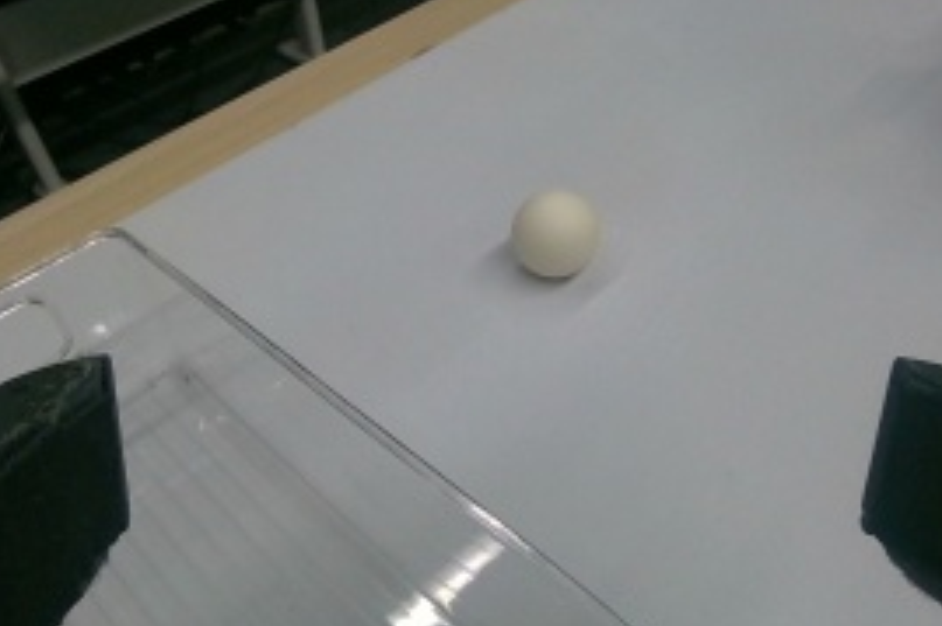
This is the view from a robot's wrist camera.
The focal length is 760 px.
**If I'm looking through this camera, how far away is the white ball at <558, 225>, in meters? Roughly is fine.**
0.34 meters

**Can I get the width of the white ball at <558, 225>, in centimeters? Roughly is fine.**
4 centimeters

